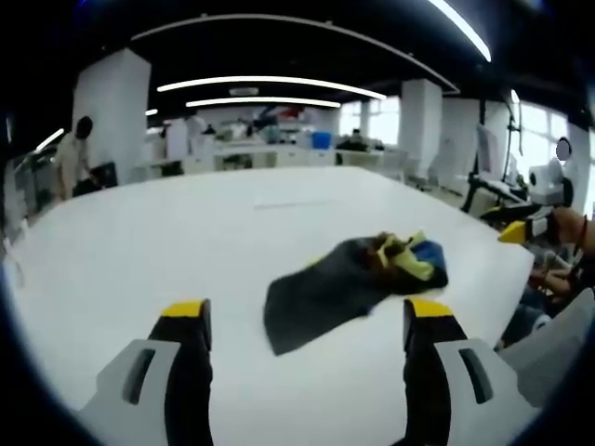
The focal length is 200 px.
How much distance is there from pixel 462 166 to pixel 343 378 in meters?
4.985

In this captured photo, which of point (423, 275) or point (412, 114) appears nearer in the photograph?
point (423, 275)

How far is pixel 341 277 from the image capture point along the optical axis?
256 mm

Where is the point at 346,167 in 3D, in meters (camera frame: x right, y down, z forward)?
(0.270, -0.327, 1.252)

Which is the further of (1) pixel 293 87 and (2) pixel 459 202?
(1) pixel 293 87

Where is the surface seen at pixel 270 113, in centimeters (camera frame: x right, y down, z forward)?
(-112.9, -333.8, 567.3)

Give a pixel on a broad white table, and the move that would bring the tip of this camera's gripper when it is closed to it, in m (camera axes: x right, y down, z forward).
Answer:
(185, 242), offset (-0.250, 0.001, 0.236)

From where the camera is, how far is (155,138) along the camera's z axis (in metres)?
1.726

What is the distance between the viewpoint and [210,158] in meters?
2.022

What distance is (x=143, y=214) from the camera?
1.566 ft

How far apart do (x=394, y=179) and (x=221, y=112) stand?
5566 mm

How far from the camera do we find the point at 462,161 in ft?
10.941

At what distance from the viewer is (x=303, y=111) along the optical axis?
572.9cm

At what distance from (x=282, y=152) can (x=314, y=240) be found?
212.8 centimetres

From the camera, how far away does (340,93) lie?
5.595 metres

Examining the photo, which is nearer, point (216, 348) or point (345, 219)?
point (216, 348)

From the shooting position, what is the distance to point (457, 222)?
1.642ft

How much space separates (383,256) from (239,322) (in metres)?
0.215
